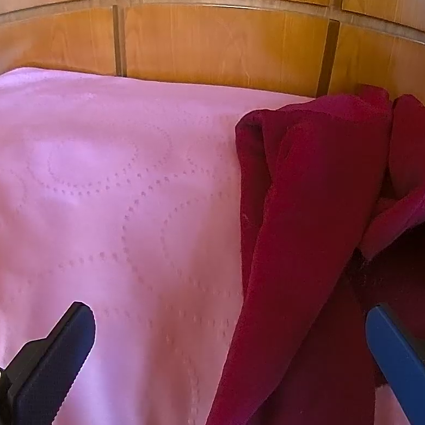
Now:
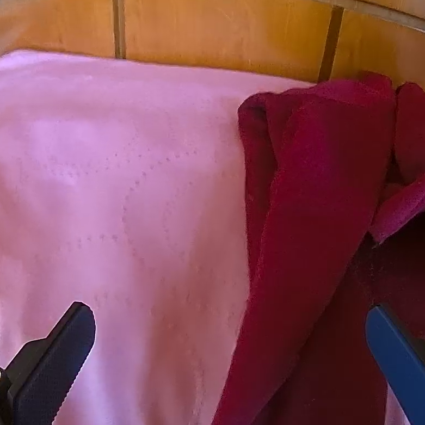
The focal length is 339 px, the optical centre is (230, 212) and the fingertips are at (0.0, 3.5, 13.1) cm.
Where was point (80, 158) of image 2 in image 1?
[82, 178]
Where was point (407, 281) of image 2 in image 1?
[399, 295]
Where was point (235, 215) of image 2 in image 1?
[231, 233]
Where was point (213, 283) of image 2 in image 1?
[209, 297]
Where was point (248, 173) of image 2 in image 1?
[243, 192]
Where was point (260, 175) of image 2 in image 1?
[255, 193]
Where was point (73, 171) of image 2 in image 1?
[74, 191]
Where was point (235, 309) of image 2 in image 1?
[230, 322]
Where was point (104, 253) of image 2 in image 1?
[104, 270]
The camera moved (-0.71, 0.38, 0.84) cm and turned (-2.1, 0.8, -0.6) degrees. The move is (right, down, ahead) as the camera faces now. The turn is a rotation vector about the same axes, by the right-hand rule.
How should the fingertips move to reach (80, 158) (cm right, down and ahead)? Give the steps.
In image 1: (82, 178)
Lens distortion: too large to triangulate
Estimated depth ≈ 30.4 cm
Right of the camera ≈ -14.6 cm
Down from the camera ≈ -5.3 cm
From the fingertips = (right, down, depth) − fingertips = (-14.6, -5.3, 30.4) − (0.0, 3.5, 13.1) = (-14.6, -8.8, 17.3) cm
Is that point where the fingertips would close? no
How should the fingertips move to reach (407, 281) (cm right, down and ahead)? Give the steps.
In image 1: (399, 295)
Lens distortion: too large to triangulate
Estimated depth ≈ 21.0 cm
Right of the camera ≈ 12.4 cm
Down from the camera ≈ 4.8 cm
From the fingertips = (right, down, depth) − fingertips = (12.4, 4.8, 21.0) − (0.0, 3.5, 13.1) = (12.4, 1.3, 7.9) cm
Is that point where the fingertips would close? no
